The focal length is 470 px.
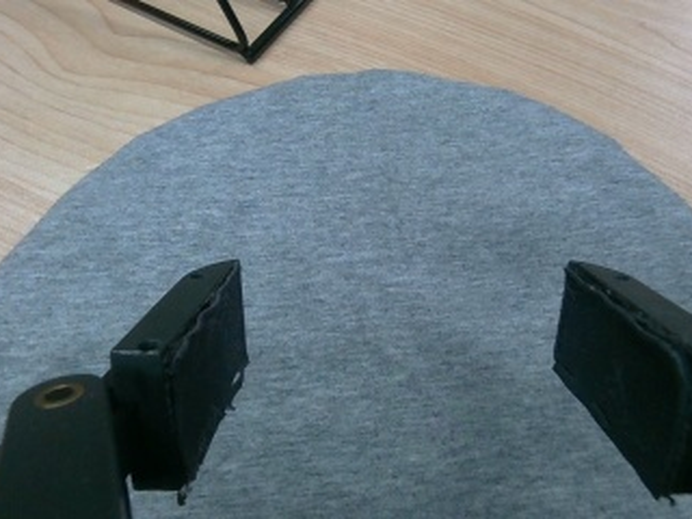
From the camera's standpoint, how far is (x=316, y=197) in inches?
5.88

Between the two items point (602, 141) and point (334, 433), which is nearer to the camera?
point (334, 433)

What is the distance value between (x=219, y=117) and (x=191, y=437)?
4.69 inches

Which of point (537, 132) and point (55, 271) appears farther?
point (537, 132)

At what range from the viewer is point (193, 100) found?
17.2 cm

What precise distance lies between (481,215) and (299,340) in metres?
0.068

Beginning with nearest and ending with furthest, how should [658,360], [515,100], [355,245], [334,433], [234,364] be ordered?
1. [658,360]
2. [234,364]
3. [334,433]
4. [355,245]
5. [515,100]

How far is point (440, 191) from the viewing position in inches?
5.89

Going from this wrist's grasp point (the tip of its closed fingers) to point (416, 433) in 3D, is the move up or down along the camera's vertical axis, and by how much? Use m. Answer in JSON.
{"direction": "down", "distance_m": 0.039}

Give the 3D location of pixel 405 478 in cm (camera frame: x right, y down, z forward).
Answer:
(1.5, 5.5, 11.6)

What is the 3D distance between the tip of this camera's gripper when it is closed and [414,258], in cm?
3.1

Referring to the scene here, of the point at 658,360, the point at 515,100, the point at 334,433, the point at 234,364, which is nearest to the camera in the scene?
the point at 658,360

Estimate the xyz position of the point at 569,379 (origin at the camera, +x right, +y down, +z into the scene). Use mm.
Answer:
(43, 23, 88)

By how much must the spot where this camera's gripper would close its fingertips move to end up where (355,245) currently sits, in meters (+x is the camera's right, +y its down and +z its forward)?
(-0.009, -0.011, 0.031)

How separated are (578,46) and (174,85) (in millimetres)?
161

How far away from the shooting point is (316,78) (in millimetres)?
168

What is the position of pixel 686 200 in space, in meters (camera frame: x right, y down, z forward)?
(0.118, -0.021, 0.158)

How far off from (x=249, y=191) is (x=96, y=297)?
5.3 cm

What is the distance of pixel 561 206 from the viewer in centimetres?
14.5

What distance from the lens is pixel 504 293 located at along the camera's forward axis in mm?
137

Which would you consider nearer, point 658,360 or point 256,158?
point 658,360

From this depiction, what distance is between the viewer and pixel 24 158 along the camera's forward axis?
0.160m

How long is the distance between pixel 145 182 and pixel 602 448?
0.151 m

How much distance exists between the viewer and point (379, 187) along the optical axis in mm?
151

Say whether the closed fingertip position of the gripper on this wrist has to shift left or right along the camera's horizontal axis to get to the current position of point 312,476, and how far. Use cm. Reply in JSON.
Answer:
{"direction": "left", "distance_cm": 2.1}

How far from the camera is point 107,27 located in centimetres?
18.7

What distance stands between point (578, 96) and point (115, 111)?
17.1 cm
